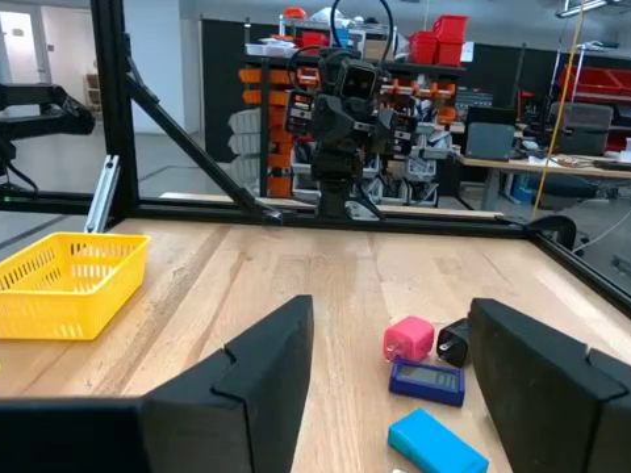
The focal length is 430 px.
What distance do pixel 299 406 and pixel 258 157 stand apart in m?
2.839

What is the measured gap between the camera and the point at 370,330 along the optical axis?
1.478ft

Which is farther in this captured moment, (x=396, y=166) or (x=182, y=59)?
(x=182, y=59)

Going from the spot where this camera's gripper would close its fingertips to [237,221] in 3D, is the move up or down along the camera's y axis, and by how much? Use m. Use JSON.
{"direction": "up", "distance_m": 0.045}

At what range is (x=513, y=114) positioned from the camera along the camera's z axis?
2.237 meters

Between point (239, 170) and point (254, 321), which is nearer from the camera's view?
point (254, 321)

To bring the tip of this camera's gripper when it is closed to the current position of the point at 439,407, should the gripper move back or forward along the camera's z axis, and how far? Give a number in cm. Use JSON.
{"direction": "forward", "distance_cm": 23.2}

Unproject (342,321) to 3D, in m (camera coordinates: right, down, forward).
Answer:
(0.030, 0.093, 0.466)

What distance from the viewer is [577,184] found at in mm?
2841

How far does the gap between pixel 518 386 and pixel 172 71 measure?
5438mm

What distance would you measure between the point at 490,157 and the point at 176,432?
2.458 meters

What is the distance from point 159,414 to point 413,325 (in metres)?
0.382

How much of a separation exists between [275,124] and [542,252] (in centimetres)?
225.3

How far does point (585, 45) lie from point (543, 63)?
1.355 ft

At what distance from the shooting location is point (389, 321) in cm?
47.0

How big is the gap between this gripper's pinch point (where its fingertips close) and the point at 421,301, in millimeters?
425

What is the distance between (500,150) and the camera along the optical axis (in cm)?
223.5

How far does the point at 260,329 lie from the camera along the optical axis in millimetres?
85

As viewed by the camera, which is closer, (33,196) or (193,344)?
(193,344)

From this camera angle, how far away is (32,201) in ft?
2.512

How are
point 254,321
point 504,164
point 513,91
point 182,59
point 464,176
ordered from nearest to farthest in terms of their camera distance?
point 254,321
point 504,164
point 464,176
point 513,91
point 182,59

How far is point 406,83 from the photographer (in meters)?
2.280

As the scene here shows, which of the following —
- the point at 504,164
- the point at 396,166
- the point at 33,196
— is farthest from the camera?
the point at 396,166

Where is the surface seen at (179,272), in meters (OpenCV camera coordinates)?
(-0.172, 0.046, 0.562)

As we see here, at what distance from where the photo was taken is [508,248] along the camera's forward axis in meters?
0.709

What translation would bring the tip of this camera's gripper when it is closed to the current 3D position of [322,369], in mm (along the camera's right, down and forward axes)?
(-12, 100, 277)

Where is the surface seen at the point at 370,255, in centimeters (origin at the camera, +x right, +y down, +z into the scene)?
(8.5, 2.9, 65.2)
